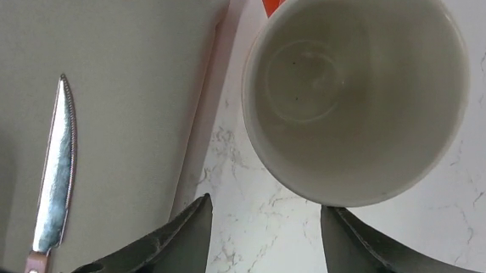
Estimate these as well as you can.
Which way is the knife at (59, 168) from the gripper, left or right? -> Easy: left.
